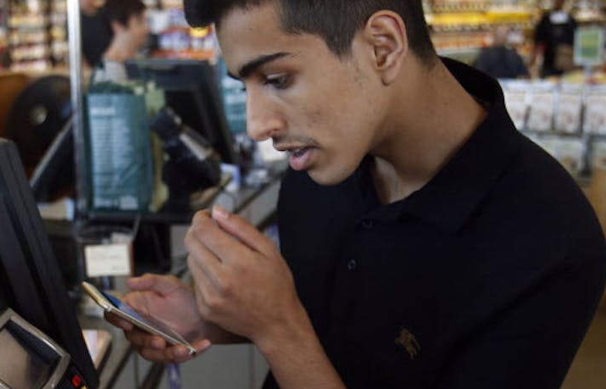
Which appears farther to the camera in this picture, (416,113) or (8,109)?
(8,109)

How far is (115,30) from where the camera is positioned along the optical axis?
4901 millimetres

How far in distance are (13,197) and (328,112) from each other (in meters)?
0.41

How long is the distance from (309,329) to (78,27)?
1.87 metres

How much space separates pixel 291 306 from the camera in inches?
44.3

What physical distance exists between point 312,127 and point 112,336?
111 cm

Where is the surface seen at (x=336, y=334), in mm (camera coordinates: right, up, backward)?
(51, -215, -1367)

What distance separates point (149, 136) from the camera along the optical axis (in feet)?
9.31

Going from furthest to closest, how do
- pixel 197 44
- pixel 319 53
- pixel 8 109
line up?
1. pixel 197 44
2. pixel 8 109
3. pixel 319 53

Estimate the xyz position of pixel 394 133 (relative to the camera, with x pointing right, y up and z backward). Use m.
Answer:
(0.13, 0.08, -1.25)

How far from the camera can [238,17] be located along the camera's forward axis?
112cm

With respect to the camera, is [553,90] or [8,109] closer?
[553,90]

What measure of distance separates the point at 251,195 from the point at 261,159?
67cm

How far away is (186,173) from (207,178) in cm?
7

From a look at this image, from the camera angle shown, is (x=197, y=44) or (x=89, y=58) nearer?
(x=89, y=58)

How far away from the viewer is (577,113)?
597 cm

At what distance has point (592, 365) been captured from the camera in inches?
187

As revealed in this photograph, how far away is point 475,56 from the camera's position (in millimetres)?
8778

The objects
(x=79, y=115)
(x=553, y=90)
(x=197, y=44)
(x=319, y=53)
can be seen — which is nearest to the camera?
(x=319, y=53)

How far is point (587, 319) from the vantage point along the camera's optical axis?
1174 mm

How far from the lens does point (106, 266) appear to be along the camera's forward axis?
224 cm

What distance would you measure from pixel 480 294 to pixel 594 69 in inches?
290

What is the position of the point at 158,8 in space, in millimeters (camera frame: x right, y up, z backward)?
(-2160, 2753, -13204)
